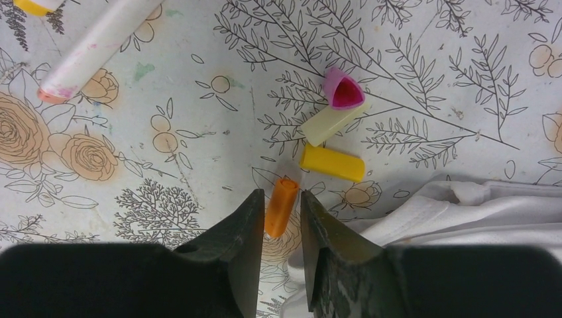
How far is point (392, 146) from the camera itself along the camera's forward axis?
14.1cm

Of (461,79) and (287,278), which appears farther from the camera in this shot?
(287,278)

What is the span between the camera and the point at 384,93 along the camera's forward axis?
131 millimetres

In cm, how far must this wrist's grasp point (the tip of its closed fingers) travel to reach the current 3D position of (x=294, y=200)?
0.7

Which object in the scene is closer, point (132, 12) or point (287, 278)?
point (132, 12)

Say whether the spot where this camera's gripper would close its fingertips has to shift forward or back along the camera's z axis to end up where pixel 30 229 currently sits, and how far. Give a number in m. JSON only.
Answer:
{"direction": "forward", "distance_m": 0.020}

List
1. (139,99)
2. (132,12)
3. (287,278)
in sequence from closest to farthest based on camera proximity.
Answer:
(132,12), (139,99), (287,278)

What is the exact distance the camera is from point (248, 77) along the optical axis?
130 mm

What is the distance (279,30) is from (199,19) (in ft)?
0.11

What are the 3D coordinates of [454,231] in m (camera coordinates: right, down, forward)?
(0.086, 0.035, 0.143)

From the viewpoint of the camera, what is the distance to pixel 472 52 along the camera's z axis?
0.404 feet

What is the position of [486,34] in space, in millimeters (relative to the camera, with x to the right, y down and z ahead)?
(86, -54, 120)

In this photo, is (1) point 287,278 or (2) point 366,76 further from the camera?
(1) point 287,278

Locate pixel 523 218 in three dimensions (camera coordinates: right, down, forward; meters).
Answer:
(0.117, 0.027, 0.139)

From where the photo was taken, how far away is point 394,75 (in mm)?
128

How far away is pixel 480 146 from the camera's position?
0.14 meters

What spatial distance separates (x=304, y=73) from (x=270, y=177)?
0.06m

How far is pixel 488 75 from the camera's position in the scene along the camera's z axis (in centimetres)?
12.7

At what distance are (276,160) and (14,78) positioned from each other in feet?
0.42

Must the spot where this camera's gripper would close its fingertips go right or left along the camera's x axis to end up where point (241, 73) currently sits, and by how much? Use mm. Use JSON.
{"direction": "left", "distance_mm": 18}

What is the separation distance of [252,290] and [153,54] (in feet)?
0.35

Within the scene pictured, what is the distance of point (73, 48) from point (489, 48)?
17.5cm

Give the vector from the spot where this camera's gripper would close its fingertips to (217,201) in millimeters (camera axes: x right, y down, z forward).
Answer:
(-36, 4, 8)

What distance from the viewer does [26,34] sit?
0.12 meters

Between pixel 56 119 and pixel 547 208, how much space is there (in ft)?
0.80

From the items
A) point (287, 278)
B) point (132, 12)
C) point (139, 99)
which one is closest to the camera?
point (132, 12)

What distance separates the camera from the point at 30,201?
0.528 ft
